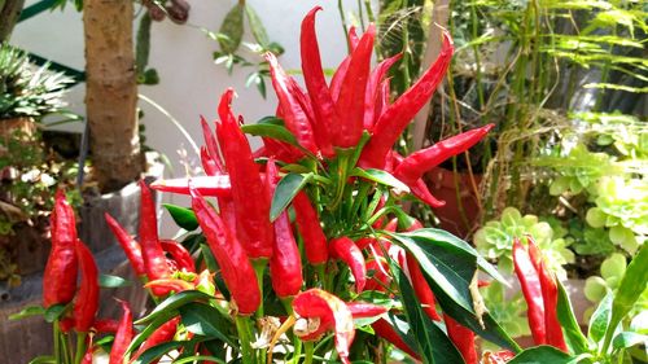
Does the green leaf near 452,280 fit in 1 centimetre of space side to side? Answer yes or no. no
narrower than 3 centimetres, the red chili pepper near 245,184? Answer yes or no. yes
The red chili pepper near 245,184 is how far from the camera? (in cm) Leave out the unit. 47.0
